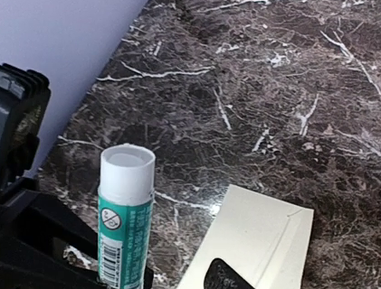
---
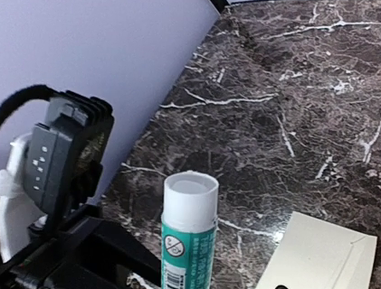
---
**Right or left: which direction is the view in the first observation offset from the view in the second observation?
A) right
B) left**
A

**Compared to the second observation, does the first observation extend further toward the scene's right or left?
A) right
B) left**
A

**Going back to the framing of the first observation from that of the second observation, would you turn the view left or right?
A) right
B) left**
A

